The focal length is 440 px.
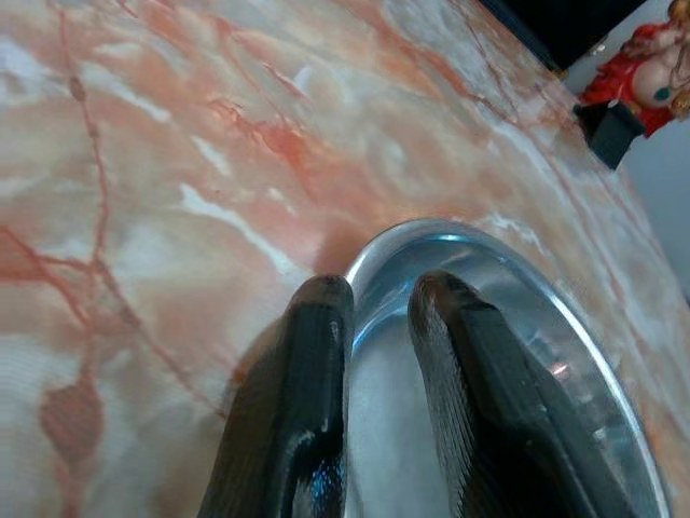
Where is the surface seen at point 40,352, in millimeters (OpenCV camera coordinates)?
(-82, 24, 115)

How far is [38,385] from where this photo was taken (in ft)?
0.364

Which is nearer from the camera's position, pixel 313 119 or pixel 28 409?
pixel 28 409

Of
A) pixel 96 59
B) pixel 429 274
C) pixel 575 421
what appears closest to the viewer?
pixel 575 421

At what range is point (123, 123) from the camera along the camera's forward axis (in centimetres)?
17.0

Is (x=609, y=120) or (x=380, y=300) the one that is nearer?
(x=380, y=300)

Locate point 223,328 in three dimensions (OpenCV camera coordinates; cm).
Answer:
(-4.4, 2.3, 15.1)

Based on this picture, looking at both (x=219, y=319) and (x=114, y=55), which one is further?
(x=114, y=55)

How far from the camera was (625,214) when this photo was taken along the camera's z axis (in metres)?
0.560

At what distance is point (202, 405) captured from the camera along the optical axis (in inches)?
5.24

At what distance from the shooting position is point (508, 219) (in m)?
0.332

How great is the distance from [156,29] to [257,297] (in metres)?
0.144

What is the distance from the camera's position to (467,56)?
0.488m

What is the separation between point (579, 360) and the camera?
217 mm

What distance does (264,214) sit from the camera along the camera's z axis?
0.188 meters

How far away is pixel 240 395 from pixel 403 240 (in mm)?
112

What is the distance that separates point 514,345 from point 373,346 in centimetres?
11.0

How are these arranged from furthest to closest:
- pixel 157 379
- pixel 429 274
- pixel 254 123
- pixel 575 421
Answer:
1. pixel 254 123
2. pixel 157 379
3. pixel 429 274
4. pixel 575 421

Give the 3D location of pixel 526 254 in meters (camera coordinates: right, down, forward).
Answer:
(0.130, -0.005, 0.321)

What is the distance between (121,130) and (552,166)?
17.13 inches

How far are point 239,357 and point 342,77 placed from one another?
21.1cm

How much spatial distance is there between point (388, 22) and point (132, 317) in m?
0.367

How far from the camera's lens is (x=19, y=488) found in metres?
0.099
